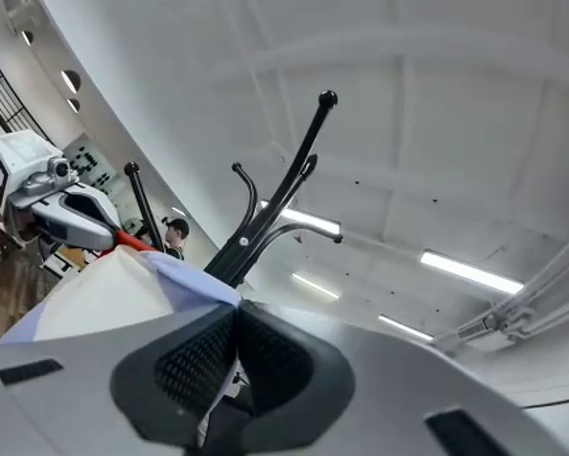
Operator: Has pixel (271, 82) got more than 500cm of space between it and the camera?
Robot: no
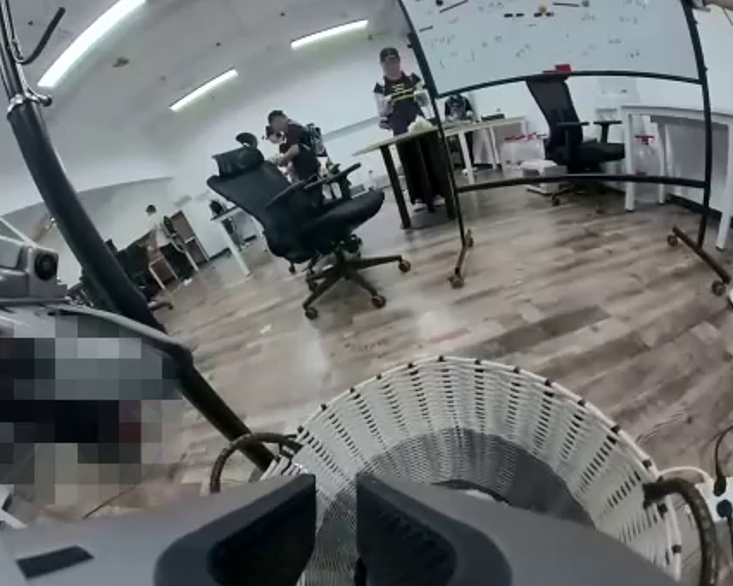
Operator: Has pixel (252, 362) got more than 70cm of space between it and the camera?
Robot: yes
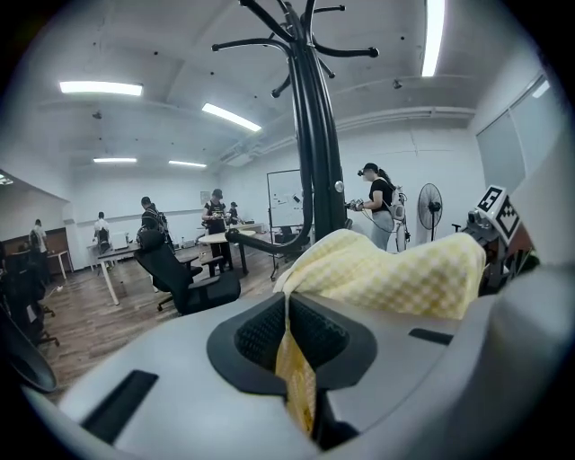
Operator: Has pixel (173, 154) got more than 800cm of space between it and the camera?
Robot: no
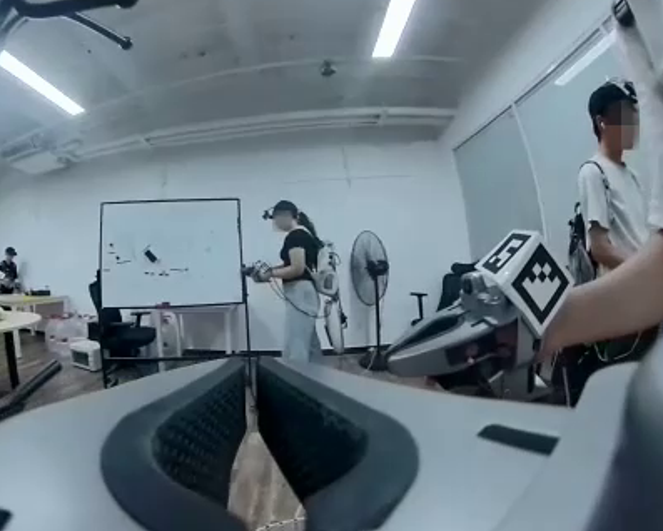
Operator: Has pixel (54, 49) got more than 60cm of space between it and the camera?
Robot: yes
